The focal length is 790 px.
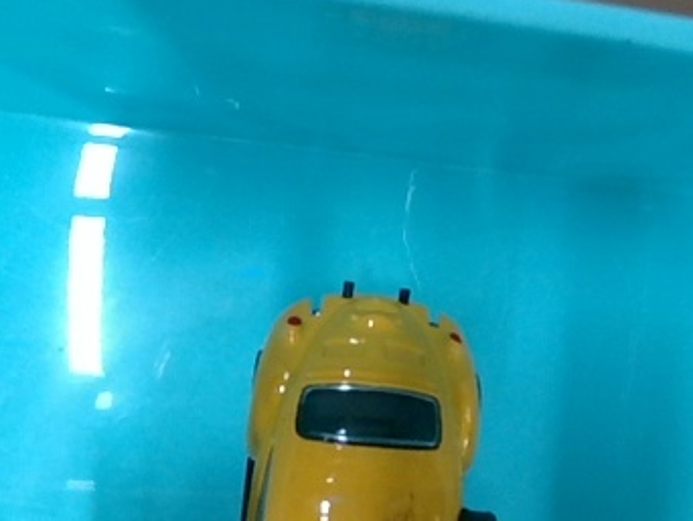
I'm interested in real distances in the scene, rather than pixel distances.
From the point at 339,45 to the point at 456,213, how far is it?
0.09 metres

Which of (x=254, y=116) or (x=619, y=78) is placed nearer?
(x=619, y=78)

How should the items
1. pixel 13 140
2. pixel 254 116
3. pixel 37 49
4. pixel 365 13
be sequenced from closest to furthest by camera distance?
pixel 365 13 < pixel 37 49 < pixel 254 116 < pixel 13 140

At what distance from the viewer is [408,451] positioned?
0.471 ft

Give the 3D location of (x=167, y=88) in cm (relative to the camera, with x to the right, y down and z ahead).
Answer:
(-3.3, -3.2, 14.7)

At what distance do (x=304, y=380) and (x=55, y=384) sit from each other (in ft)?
0.23

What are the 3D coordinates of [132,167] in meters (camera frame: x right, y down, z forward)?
(-0.049, -0.022, 0.186)

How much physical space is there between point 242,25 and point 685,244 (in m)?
0.14

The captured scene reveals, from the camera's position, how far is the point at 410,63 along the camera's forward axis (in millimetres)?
117

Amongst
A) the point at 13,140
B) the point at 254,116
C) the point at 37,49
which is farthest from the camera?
the point at 13,140

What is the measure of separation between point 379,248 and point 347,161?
2.2 cm

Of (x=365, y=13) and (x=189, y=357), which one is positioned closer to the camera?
(x=365, y=13)

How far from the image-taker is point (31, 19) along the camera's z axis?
11.5cm

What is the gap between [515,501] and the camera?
0.20 meters

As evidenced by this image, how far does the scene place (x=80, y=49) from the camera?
0.426 feet

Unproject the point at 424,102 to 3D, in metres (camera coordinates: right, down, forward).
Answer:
(0.014, -0.028, 0.138)

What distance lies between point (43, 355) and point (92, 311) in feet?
0.05

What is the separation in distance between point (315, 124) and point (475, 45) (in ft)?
0.22

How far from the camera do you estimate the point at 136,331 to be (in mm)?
189

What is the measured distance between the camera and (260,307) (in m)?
0.19

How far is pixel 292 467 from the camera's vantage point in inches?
5.70

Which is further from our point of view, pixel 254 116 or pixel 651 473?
pixel 651 473

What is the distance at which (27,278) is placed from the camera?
18.7cm
